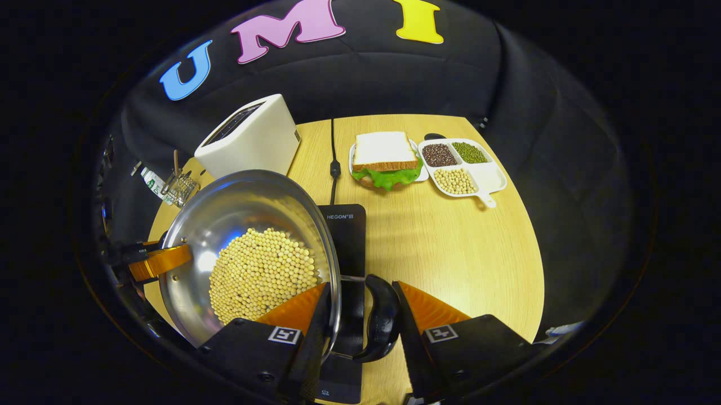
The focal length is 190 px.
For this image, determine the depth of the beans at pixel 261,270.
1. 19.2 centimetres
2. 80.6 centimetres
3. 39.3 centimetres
1
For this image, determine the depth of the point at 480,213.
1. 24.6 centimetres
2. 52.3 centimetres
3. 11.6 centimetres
1
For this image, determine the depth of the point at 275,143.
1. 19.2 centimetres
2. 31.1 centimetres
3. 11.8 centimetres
2
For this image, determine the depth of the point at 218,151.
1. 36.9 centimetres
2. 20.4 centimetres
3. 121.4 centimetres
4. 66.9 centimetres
2
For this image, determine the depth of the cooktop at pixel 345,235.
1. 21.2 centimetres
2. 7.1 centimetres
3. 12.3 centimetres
1
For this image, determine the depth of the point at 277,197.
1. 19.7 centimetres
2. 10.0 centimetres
1
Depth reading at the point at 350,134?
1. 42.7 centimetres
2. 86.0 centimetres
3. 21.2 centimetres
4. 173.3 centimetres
1
